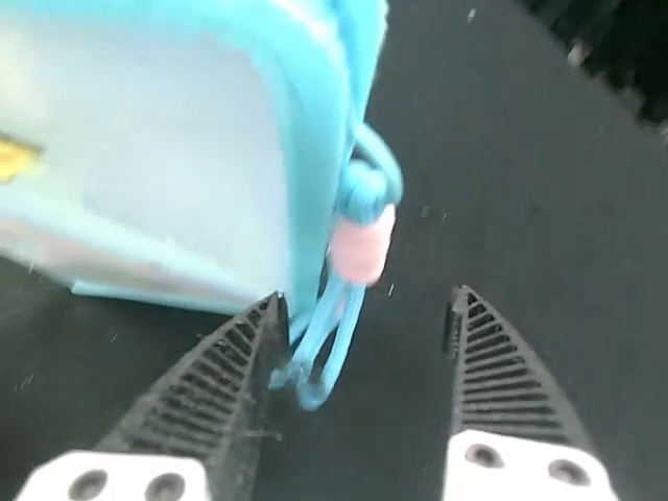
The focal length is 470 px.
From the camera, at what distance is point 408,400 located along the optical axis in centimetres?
27.0

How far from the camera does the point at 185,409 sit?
92 millimetres

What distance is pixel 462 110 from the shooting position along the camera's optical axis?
0.350m

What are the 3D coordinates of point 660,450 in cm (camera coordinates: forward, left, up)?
(29.9, -21.1, -13.1)

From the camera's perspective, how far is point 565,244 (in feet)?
1.094

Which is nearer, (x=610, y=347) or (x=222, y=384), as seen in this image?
(x=222, y=384)

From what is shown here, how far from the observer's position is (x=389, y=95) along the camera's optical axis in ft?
1.105

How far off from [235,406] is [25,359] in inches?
7.30

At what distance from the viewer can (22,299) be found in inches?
9.28

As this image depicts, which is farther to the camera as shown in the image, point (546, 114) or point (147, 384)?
point (546, 114)

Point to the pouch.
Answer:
(158, 157)

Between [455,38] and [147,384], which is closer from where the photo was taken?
[147,384]

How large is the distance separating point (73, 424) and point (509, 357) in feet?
0.682

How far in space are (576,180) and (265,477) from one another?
297 mm

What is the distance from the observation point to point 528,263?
321 millimetres

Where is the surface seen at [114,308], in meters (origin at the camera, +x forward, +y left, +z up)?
(0.245, 0.110, -0.033)

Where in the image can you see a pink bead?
(360, 245)

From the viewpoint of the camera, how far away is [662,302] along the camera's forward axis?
13.32 inches

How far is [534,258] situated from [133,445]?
29.9 centimetres
